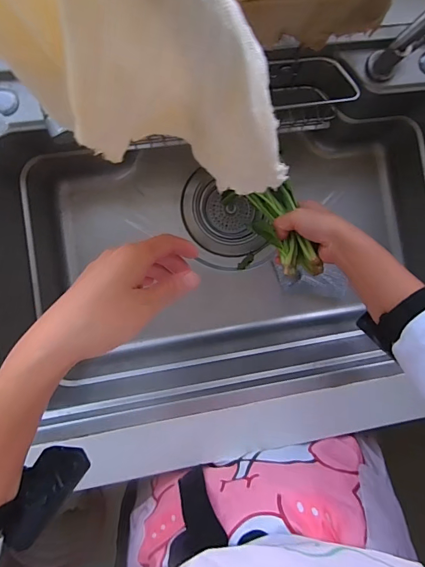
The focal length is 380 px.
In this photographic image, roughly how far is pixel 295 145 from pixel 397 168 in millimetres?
191

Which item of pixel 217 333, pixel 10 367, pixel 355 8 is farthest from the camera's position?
pixel 217 333

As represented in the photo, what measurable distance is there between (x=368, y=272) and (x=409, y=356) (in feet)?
0.289

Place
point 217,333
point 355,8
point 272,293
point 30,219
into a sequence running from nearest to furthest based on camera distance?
point 355,8 → point 30,219 → point 217,333 → point 272,293

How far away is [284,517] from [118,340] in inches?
9.40

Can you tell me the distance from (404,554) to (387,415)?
180 millimetres

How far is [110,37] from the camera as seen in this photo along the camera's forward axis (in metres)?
0.140

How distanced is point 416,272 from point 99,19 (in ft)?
2.166

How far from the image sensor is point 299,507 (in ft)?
1.234

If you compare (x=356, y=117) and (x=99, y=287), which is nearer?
(x=99, y=287)

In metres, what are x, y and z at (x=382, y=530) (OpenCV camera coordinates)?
(0.169, 0.241, 0.387)

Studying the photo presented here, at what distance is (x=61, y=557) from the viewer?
3.777ft

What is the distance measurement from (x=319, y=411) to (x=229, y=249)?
316mm

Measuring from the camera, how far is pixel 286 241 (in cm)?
46.3

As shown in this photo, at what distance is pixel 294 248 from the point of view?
0.462 meters

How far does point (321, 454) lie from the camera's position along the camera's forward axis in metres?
0.452

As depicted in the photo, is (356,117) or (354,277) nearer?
(354,277)

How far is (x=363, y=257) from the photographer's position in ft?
1.251

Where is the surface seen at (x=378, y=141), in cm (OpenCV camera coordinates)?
(31.3, -26.6, 65.8)

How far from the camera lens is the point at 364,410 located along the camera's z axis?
1.888 ft

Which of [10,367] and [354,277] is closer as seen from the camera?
[10,367]

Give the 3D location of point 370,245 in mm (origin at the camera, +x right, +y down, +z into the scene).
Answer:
(164, -41, 375)

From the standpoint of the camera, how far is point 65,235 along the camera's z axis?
0.651 meters
